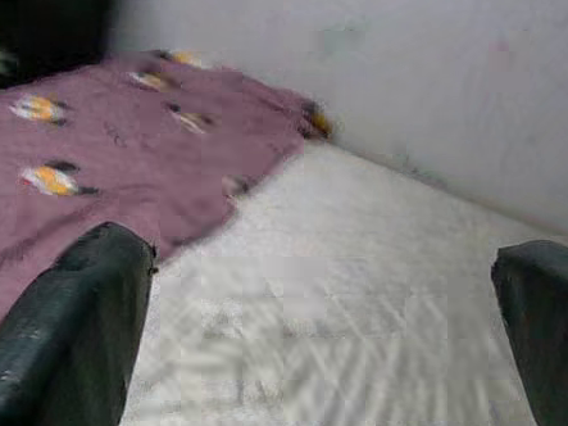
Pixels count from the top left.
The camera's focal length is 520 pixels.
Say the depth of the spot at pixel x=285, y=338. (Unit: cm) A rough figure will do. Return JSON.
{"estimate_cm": 72}
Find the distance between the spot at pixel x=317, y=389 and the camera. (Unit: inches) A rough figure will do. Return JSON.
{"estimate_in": 26}
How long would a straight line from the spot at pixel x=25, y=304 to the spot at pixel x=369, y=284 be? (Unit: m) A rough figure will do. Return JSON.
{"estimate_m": 0.86}
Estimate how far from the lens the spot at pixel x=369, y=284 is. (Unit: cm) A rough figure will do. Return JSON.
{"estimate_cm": 90}
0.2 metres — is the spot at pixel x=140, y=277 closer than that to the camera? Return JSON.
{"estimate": true}
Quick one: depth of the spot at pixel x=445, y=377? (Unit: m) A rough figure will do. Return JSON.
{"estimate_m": 0.74}
